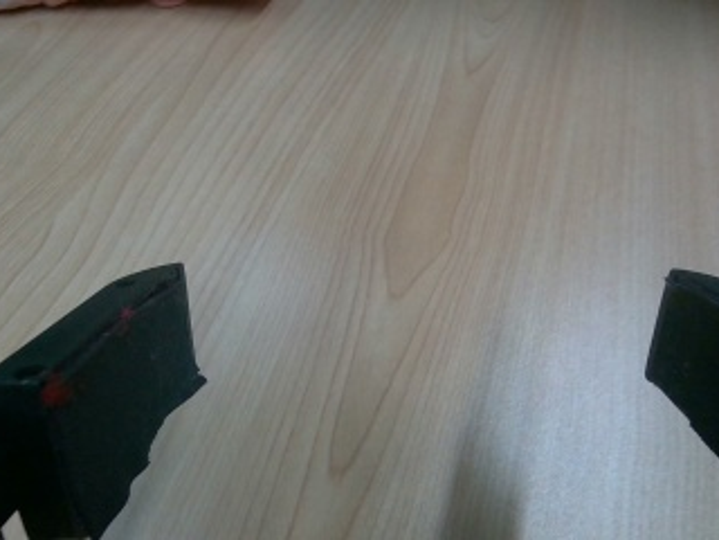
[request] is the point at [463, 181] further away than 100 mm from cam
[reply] yes
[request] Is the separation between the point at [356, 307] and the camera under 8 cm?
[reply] no
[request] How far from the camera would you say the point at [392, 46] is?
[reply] 24.3 cm
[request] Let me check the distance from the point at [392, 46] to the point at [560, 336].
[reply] 16.6 cm
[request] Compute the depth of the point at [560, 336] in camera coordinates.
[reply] 15.7 cm
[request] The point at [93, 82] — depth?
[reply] 23.0 cm
